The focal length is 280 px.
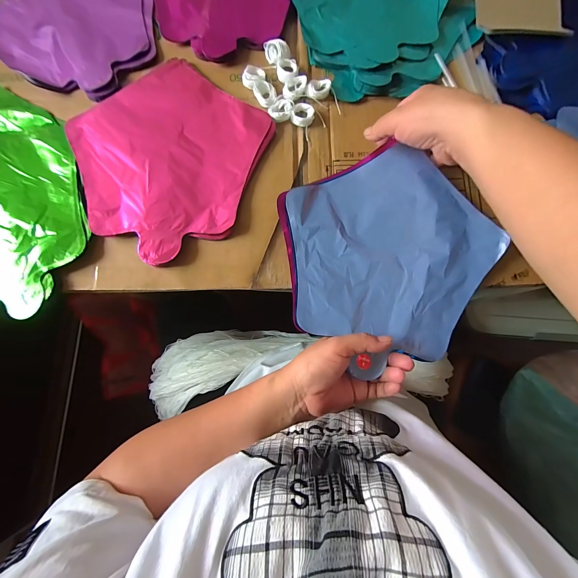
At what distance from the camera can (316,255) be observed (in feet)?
1.07

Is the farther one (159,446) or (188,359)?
(188,359)

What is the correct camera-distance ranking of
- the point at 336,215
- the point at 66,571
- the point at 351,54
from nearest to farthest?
the point at 66,571 → the point at 336,215 → the point at 351,54

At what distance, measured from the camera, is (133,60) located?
383mm

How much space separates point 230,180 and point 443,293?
0.28 meters

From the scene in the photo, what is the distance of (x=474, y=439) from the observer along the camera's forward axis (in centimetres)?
55.2

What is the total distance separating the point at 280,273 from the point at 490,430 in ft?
1.82

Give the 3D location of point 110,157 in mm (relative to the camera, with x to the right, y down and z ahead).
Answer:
(-219, -162, 347)

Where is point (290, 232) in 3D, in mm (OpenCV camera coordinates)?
(1, -66, 329)

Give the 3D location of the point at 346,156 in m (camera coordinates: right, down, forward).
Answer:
(0.071, -0.165, 0.351)

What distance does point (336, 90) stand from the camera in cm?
37.5

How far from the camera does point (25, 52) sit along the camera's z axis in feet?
1.28

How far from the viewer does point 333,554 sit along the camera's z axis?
0.14 m

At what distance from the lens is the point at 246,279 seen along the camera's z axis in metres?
0.32

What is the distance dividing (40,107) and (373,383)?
547 mm

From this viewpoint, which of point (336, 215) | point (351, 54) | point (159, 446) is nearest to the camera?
point (159, 446)

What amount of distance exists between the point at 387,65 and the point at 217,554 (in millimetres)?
509

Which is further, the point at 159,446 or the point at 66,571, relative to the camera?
the point at 159,446

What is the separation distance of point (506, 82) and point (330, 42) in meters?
0.23

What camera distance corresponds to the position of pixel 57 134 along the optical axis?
0.36 m

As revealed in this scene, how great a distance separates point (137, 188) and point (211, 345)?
26.2cm

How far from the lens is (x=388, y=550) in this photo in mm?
137

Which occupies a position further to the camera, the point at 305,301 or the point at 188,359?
the point at 188,359
